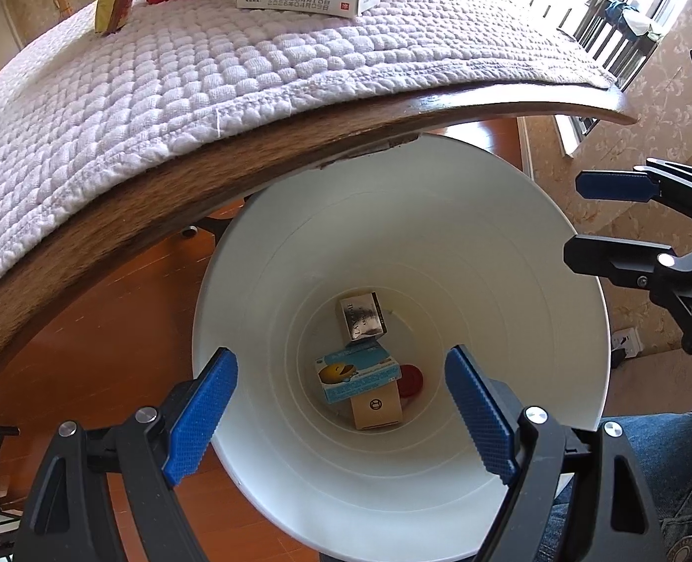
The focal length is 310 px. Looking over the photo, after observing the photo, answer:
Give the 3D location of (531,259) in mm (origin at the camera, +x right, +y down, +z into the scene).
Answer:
(149, -17, 212)

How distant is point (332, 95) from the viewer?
99mm

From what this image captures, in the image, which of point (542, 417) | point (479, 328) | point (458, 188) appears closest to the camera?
point (542, 417)

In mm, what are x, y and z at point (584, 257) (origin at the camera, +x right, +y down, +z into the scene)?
(104, -10, 103)

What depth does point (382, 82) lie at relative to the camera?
10.5 centimetres

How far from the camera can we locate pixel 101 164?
0.077m

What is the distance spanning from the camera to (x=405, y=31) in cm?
12.3

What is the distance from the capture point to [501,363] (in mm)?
233

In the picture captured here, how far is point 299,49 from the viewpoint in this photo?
10.4cm

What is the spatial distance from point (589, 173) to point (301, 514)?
24.0 centimetres

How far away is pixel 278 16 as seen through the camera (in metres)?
0.115

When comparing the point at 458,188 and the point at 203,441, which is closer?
the point at 203,441

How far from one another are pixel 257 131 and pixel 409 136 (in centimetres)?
6.4

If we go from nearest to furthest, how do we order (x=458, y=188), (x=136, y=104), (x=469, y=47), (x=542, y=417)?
1. (x=542, y=417)
2. (x=136, y=104)
3. (x=469, y=47)
4. (x=458, y=188)

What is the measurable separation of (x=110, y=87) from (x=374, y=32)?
5.26 inches

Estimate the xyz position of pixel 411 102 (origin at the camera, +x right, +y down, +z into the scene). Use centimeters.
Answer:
(2.8, -7.4, 10.9)

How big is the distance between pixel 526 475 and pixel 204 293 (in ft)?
0.434

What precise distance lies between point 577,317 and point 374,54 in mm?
223

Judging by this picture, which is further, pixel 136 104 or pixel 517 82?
pixel 517 82

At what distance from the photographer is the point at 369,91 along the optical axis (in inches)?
4.05

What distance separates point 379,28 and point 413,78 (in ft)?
0.156

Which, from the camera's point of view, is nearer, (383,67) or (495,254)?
(383,67)

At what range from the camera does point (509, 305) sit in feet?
0.765
